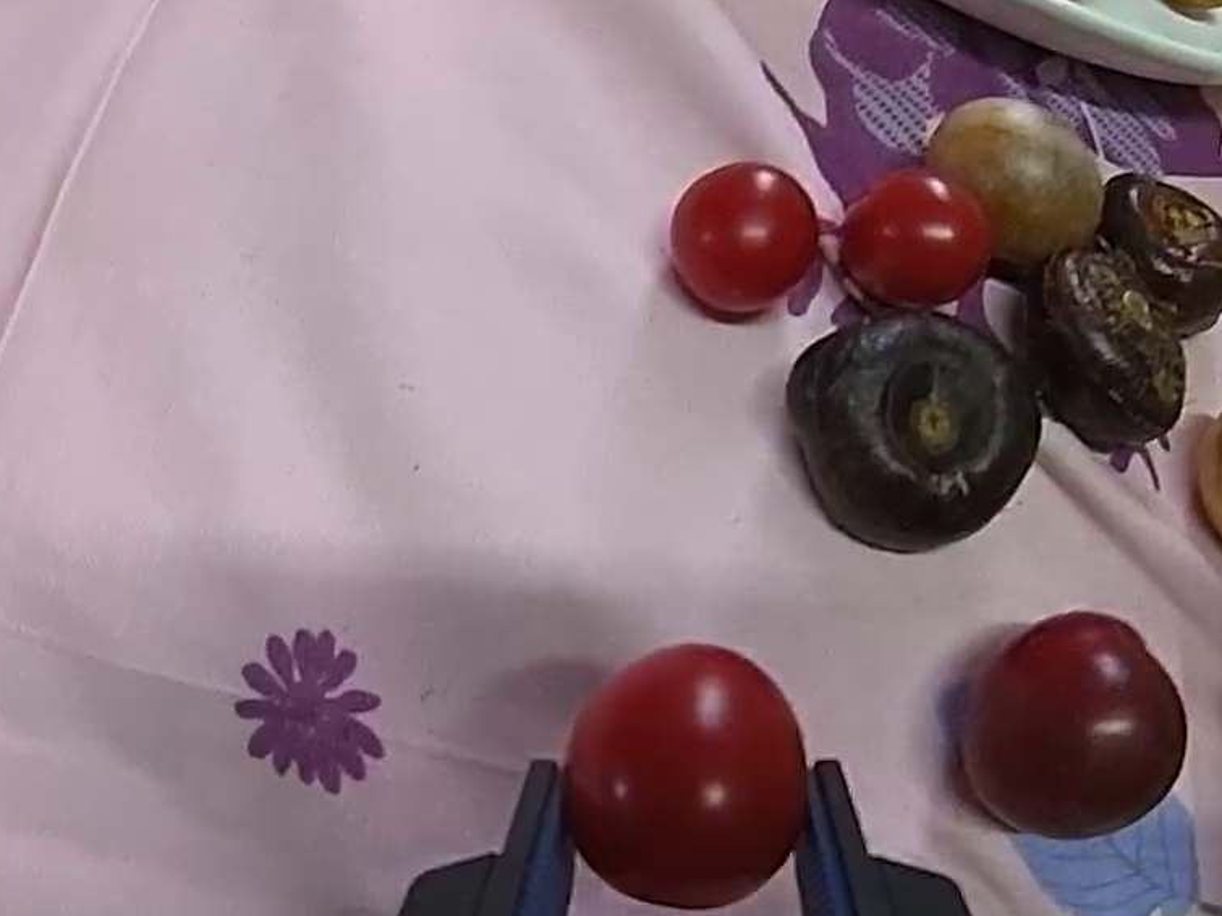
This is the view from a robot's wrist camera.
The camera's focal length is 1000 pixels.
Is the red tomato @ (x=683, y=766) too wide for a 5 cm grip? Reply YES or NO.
NO

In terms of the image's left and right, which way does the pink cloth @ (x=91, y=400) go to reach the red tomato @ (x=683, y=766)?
right

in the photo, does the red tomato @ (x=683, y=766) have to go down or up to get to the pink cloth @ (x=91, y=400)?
up

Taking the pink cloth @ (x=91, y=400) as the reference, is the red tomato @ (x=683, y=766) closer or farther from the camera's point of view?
closer

